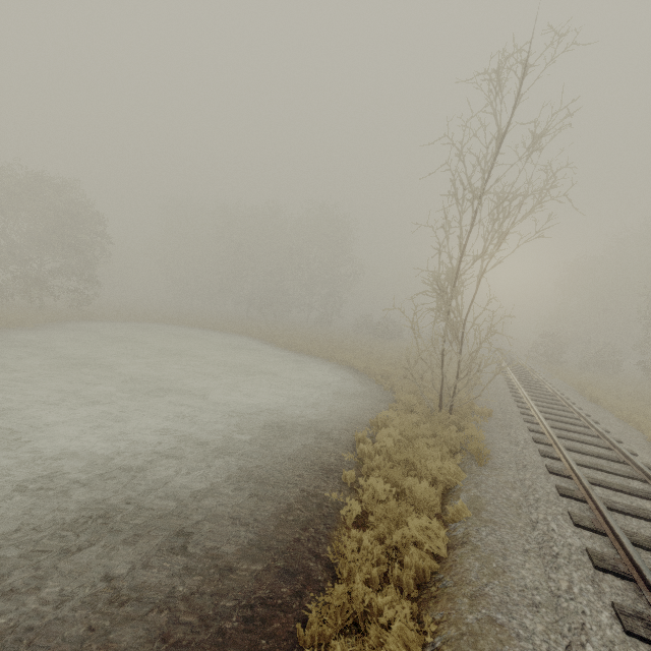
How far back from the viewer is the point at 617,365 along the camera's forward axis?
2805cm

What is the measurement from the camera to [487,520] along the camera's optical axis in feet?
17.6

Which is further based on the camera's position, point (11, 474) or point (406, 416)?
point (406, 416)

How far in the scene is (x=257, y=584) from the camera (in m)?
4.30

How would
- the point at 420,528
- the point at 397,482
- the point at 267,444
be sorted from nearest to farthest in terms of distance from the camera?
the point at 420,528
the point at 397,482
the point at 267,444

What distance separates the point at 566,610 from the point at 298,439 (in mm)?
6315

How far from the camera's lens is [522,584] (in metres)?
4.08

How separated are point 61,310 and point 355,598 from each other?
110ft

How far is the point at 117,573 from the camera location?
14.0ft

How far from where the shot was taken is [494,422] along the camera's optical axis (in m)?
10.7

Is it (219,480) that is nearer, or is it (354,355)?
(219,480)

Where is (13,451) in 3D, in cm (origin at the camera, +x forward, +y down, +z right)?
(693, 267, -664)

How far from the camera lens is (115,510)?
17.9 feet

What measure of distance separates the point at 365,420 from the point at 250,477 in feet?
17.0

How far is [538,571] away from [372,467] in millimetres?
3511

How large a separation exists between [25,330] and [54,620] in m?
23.2

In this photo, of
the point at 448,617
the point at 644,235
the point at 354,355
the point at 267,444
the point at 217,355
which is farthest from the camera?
the point at 644,235

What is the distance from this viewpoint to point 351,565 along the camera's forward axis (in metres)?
4.29

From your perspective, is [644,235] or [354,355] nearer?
[354,355]

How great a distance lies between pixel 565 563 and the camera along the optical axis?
439cm

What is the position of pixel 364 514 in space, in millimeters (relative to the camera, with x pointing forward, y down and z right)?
(6004, 3480, 722)

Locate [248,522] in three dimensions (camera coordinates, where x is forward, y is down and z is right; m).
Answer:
(5.48, 3.32, -1.29)
